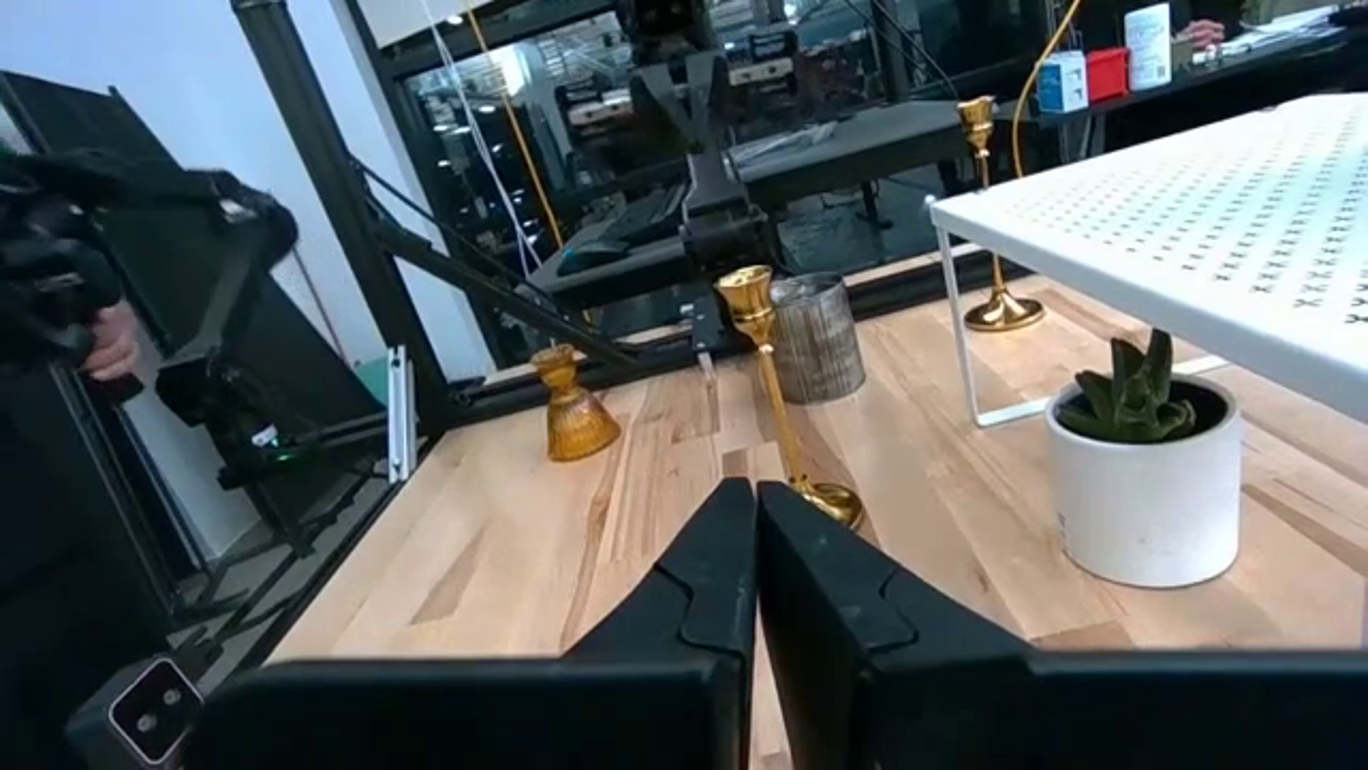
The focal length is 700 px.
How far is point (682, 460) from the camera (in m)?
0.564
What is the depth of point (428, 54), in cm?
337.9
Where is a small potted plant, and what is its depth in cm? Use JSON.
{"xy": [1146, 430], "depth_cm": 29.3}
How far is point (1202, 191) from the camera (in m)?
0.309
